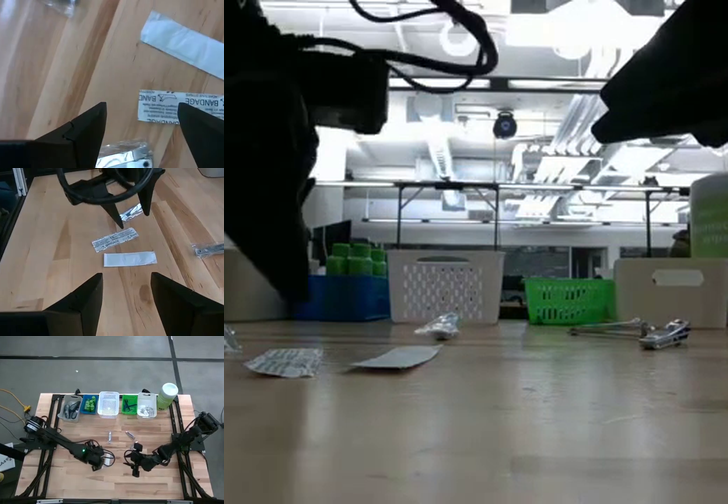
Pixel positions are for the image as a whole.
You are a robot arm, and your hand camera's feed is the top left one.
What side-to-side motion aligns the claw with the printed sachet at (165, 107), in millimeters? -> Right 22 mm.
What side-to-side motion aligns the claw with the plain sachet at (193, 47), in millimeters? -> Right 47 mm.
In the wrist-mounted camera's picture, how far above or below the tool's aim does the plain sachet at (193, 47) appear, in millimeters? -> Up 41 mm.
Estimate depth: the plain sachet at (193, 47). Answer in millimeters. -> 133 mm.
The printed sachet at (165, 107): still ahead of the fingertips after they advance 10 mm in the direction they face? -> Yes.
